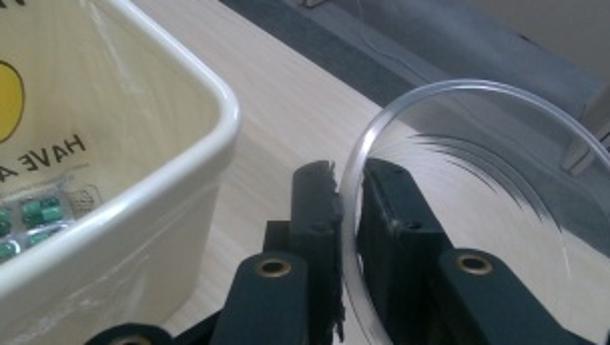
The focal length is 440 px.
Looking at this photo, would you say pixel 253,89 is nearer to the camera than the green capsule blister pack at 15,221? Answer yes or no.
No
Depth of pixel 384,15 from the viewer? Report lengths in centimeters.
186.6 cm
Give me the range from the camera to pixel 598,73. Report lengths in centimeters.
132.4 cm
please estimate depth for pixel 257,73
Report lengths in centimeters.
42.5 cm
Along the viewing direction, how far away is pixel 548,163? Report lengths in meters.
0.167 m
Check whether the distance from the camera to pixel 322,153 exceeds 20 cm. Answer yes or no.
Yes
